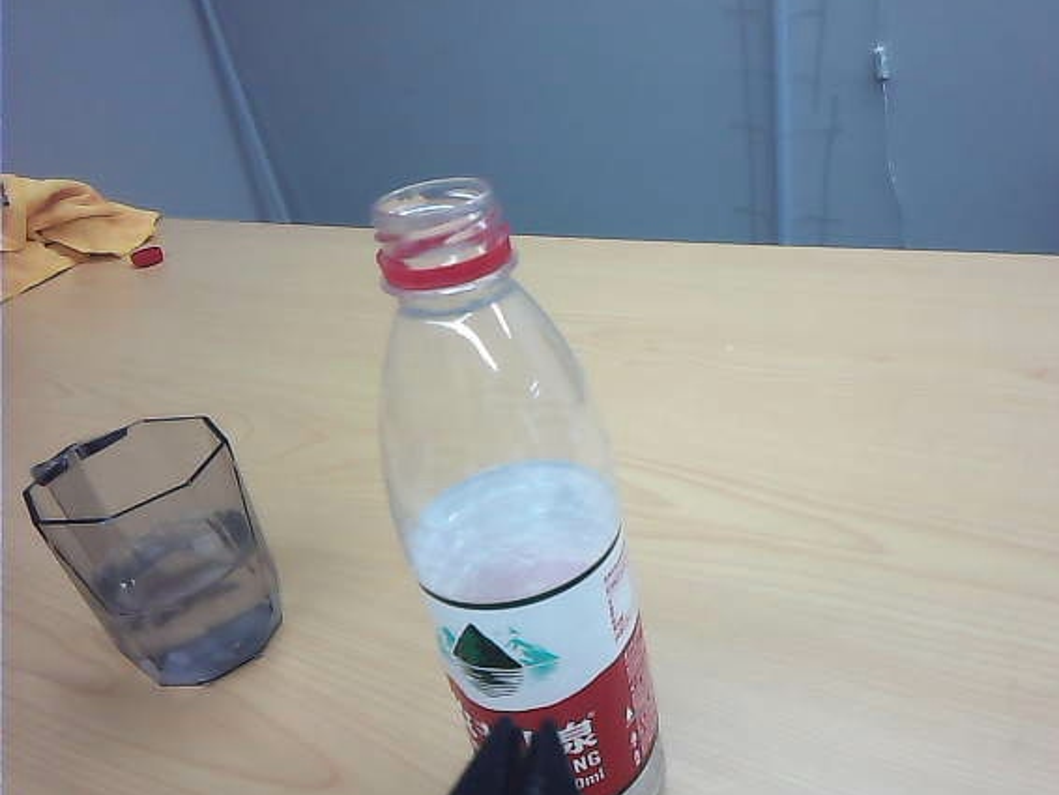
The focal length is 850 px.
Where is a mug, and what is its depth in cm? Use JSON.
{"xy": [159, 550], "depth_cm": 34.5}
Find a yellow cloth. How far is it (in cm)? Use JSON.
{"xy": [68, 221], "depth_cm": 99.2}
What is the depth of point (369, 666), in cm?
38.4
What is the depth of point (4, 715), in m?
0.387
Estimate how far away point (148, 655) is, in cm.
37.1
